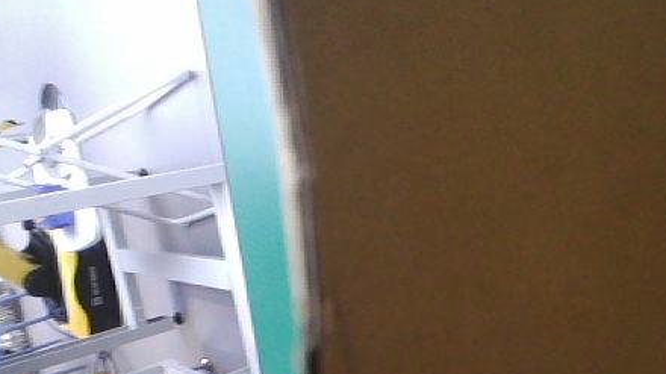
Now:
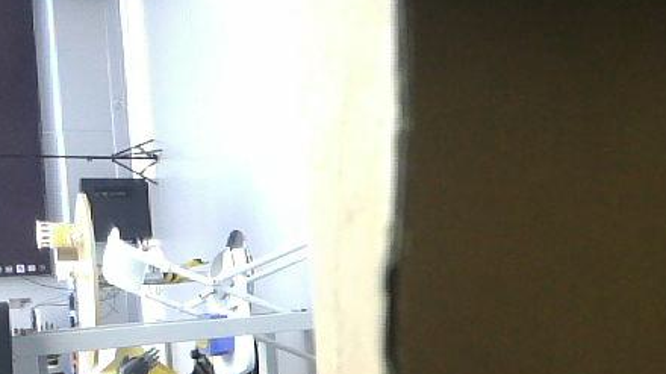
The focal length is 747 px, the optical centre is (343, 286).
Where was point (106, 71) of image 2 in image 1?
out of view
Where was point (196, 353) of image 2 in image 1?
[29, 224]
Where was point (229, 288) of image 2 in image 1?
[59, 155]
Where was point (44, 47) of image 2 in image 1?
out of view
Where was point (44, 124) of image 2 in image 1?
out of view
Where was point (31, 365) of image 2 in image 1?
out of view
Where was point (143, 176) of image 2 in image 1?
out of view
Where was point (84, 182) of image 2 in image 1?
out of view
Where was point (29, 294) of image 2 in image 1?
out of view
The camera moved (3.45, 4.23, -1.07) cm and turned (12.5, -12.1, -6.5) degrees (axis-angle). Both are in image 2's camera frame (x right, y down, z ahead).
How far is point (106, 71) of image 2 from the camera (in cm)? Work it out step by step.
Same point in image 1: out of view, so can't triangulate
Depth ≈ 492.1 cm
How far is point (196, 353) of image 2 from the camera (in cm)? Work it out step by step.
Same point in image 1: (29, 224)
Lens distortion: small
Without the rotation = (29, 224) rotated by (-12.5, 12.1, 6.5) degrees = (201, 362)
Parallax in y = 362 − 353 = 9 px, too small to triangulate
Depth ≈ 367.1 cm
